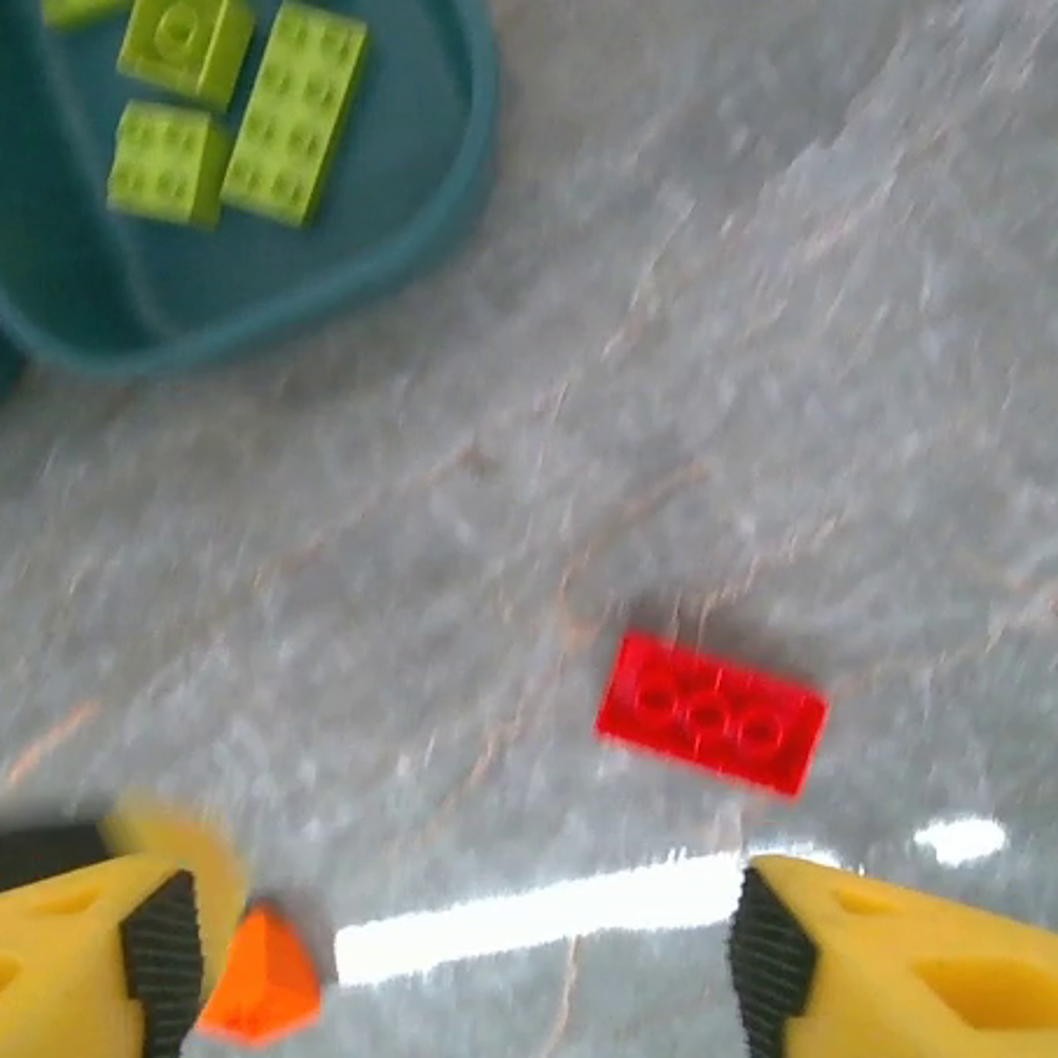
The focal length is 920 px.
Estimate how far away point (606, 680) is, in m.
0.304
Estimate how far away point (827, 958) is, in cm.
7.2
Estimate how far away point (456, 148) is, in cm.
29.8
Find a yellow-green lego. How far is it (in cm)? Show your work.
Position in the image: (314, 52)
Edge pixels: (251, 99), (342, 128)
Apparent size = sqrt((342 - 251)**2 + (128 - 99)**2) = 96 px
Actual size ~ 3.3 cm
Distance = focal length * actual size / apparent size = 920 * 3.3 / 96 = 31.6 cm
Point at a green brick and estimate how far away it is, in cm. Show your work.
Position in the image: (173, 150)
Edge pixels: (160, 217), (178, 111)
Apparent size = sqrt((178 - 160)**2 + (217 - 111)**2) = 108 px
Actual size ~ 3.4 cm
Distance = focal length * actual size / apparent size = 920 * 3.4 / 108 = 29.0 cm
